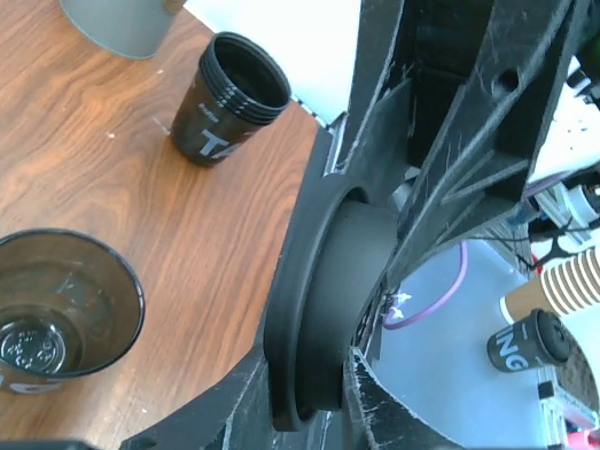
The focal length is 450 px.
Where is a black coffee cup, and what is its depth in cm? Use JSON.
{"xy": [537, 341], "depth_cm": 64.1}
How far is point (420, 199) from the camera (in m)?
0.159
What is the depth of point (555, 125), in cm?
45.8
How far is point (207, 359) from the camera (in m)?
0.392
